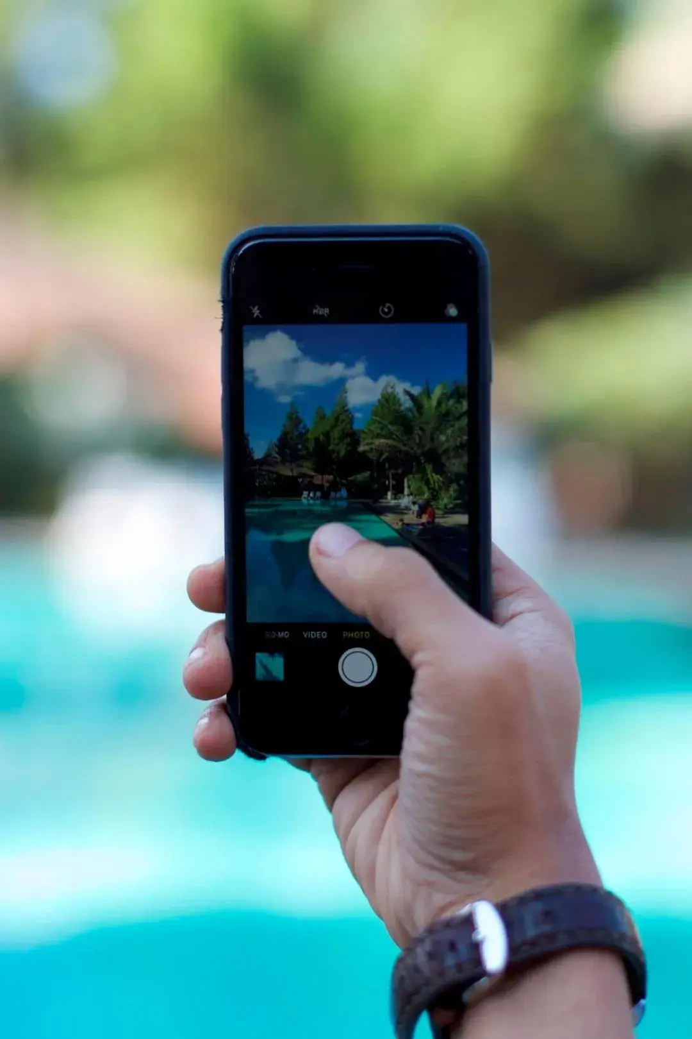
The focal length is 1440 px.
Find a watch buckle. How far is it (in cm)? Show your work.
Pixel: (487, 945)
Edge pixels: (487, 902), (487, 988)
Size in pixels = 988 - 902 = 86 px
Actual size ≈ 2.0 cm
Depth = focal length · actual size / size in pixels = 1440 · 2.0 / 86 = 33.5 cm
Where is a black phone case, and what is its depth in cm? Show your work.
Pixel: (482, 394)
Edge pixels: (263, 760), (378, 228)
Size in pixels = √((378 - 263)² + (760 - 228)²) = 544 px
Actual size ≈ 14.7 cm
Depth = focal length · actual size / size in pixels = 1440 · 14.7 / 544 = 38.9 cm
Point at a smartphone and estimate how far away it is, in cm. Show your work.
Pixel: (346, 454)
Edge pixels: (308, 753), (375, 229)
Size in pixels = √((375 - 308)² + (753 - 229)²) = 528 px
Actual size ≈ 14.4 cm
Depth = focal length · actual size / size in pixels = 1440 · 14.4 / 528 = 39.3 cm
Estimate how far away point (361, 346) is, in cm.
39.1
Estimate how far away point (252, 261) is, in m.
0.39
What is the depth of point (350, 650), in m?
0.39
